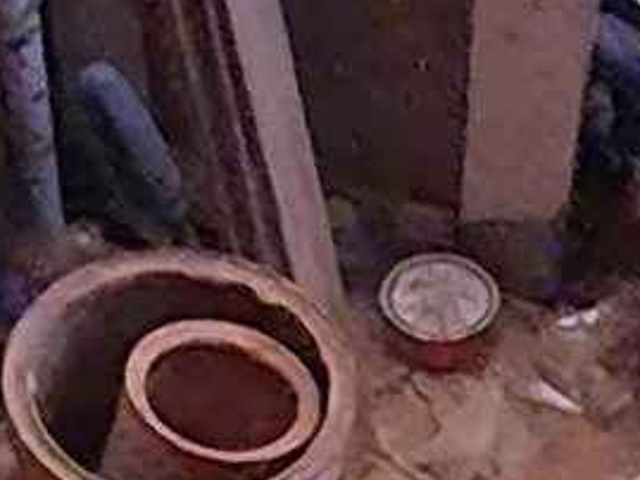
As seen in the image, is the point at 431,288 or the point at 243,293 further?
the point at 431,288

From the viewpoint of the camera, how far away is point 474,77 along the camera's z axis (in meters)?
0.883

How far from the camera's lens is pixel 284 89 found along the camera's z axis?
770mm

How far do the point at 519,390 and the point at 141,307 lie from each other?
0.942ft

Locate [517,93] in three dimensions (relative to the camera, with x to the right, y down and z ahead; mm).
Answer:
(124, -92, 893)

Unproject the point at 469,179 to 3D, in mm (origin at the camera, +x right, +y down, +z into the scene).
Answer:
(97, -39, 916)

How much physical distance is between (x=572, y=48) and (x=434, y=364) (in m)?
0.217

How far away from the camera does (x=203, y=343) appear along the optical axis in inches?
29.14

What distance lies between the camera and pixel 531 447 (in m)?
0.887

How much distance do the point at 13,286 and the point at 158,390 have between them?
26.6 cm

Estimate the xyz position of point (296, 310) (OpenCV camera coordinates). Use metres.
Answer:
(-0.013, 0.038, 0.756)

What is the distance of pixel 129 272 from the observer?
749mm

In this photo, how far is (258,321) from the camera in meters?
0.755

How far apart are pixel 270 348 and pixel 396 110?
0.658 ft

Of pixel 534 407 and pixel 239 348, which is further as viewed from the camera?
pixel 534 407

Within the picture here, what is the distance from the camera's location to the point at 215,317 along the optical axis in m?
0.749

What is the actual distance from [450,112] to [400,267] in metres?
0.108

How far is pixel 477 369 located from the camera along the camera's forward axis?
91.1 cm

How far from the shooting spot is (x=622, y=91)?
2.988 feet

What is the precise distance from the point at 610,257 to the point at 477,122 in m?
0.140

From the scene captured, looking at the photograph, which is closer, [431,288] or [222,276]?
[222,276]
